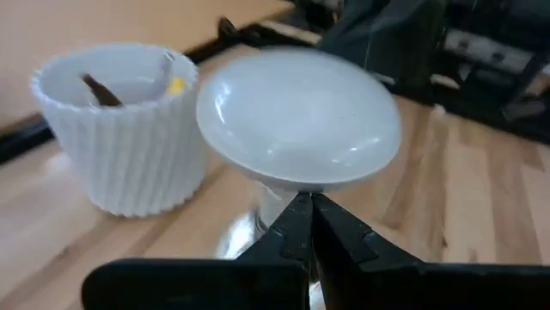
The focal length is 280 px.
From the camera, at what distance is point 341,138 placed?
0.140m

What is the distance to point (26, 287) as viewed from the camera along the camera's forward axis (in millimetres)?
214

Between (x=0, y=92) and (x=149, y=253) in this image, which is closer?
(x=149, y=253)

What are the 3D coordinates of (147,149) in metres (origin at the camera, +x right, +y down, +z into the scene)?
(-0.101, -0.007, 0.216)

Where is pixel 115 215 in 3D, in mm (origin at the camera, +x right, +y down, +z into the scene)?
(-157, 56, 267)

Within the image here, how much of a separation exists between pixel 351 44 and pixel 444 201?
0.247m

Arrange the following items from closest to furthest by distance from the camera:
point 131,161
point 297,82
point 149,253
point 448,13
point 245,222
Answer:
point 297,82, point 448,13, point 131,161, point 149,253, point 245,222

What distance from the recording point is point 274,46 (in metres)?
0.580

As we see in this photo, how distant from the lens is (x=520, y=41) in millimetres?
155

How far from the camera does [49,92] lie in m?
0.207

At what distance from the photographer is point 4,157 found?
0.296 metres

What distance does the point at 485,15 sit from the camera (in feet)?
0.531

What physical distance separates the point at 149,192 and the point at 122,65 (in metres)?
0.123

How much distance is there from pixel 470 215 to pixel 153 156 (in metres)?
0.341

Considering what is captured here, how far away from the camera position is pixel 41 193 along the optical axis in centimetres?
27.5

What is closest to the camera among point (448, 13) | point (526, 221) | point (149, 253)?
point (448, 13)

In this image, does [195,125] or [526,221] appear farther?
[526,221]

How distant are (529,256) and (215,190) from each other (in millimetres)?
335

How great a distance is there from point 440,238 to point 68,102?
1.210 ft

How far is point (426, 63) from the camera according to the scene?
0.190 m

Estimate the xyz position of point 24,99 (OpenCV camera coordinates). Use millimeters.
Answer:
(-358, -83, 390)

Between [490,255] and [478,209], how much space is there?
6.1 centimetres

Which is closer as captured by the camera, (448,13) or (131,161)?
(448,13)
